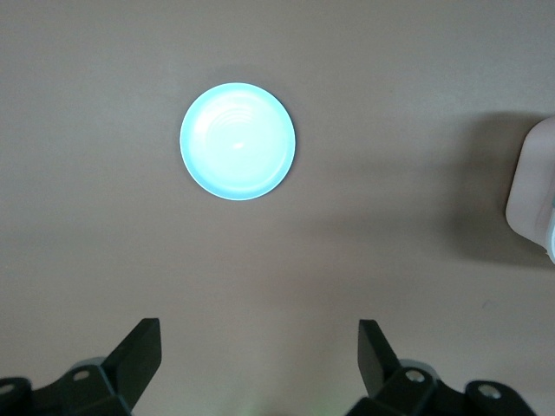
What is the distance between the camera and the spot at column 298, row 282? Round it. 61 cm
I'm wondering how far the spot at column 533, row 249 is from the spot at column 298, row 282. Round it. 42 cm
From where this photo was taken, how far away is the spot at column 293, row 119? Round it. 55 cm
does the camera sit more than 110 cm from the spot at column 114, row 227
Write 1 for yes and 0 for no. 0
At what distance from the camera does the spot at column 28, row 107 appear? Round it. 55 cm
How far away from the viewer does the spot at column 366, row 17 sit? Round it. 51 cm
